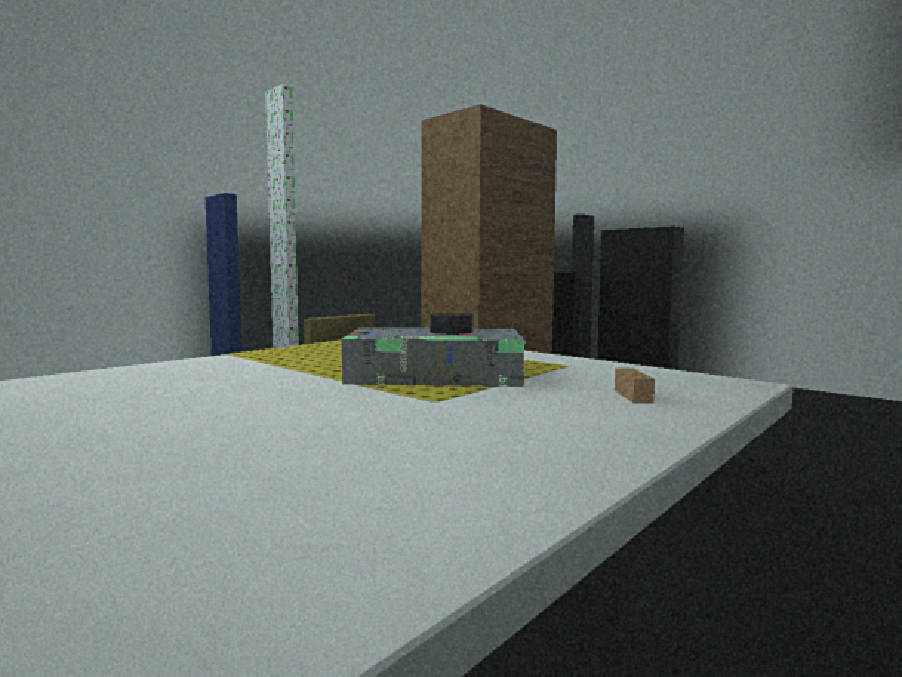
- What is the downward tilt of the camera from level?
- 7 deg.
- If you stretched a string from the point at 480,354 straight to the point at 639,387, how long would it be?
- 16.9 cm.
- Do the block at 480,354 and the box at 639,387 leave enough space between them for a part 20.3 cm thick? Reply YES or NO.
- NO.
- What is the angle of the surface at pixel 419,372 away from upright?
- 0 deg.
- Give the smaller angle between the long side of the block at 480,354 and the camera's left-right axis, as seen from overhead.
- 1 deg.
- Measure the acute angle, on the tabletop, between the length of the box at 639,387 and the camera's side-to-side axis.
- 88 deg.
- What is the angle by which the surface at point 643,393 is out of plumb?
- 0 deg.
